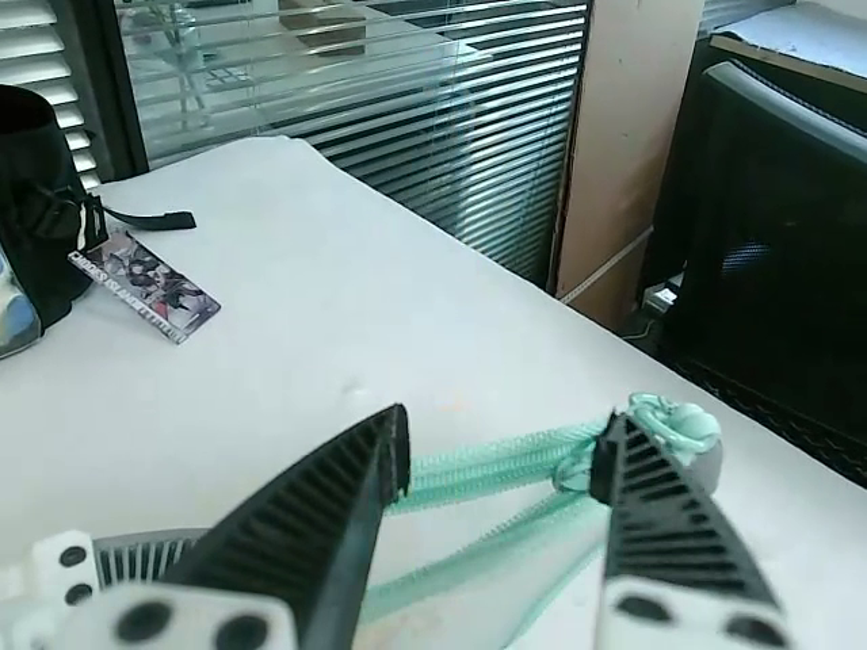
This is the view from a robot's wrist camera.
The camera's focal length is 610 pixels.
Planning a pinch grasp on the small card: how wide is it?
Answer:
~0.043 m.
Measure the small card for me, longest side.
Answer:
~0.093 m.
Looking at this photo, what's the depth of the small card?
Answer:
~0.454 m.
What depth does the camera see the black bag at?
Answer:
~0.409 m.
